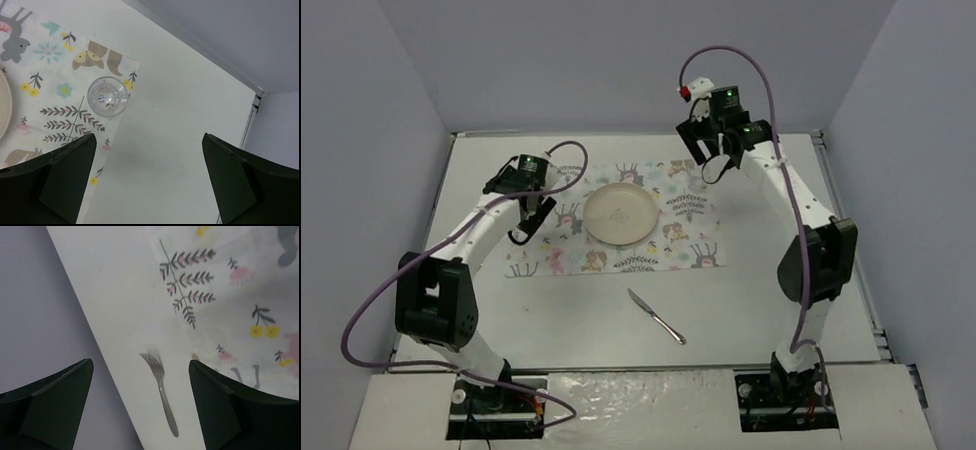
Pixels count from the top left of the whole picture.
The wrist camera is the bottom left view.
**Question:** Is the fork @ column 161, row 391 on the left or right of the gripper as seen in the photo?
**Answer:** The fork @ column 161, row 391? right.

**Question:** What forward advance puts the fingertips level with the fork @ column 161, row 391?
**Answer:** Roughly 2.3 in.

